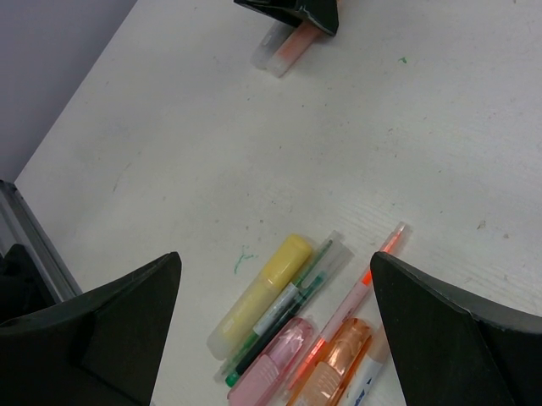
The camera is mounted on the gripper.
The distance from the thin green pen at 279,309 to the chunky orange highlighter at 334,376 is 64 mm.
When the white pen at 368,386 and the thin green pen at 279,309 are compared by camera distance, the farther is the thin green pen.
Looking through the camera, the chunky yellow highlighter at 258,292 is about 262 mm away.
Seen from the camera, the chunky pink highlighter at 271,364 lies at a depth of 242 mm.
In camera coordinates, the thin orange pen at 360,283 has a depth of 237 mm.
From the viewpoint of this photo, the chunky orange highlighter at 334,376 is 218 mm away.
